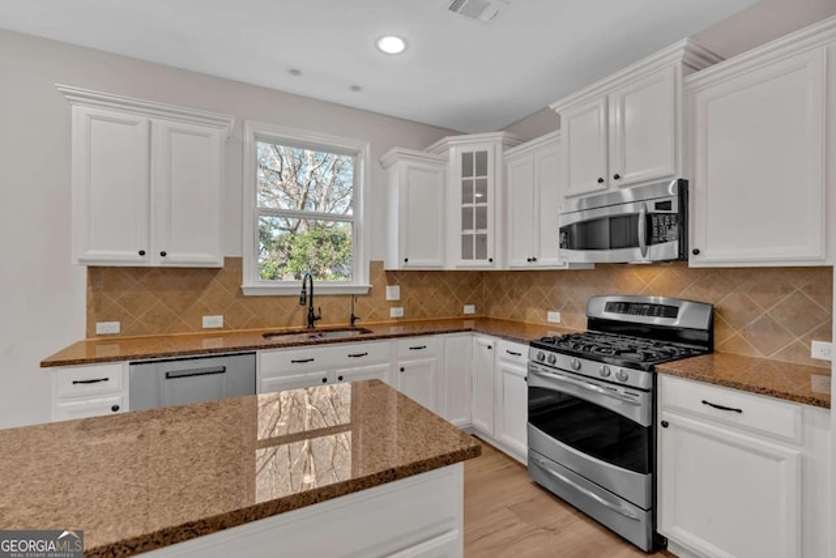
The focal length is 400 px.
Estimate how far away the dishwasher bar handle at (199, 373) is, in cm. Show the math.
Opposite edges: (164, 375), (226, 369)
True size ≈ 36.3 cm
Size in the image = √((226 - 164)² + (375 - 369)²) = 62 px
Depth = focal length × true size / size in the image = 400 × 36.3 / 62 = 234.2 cm
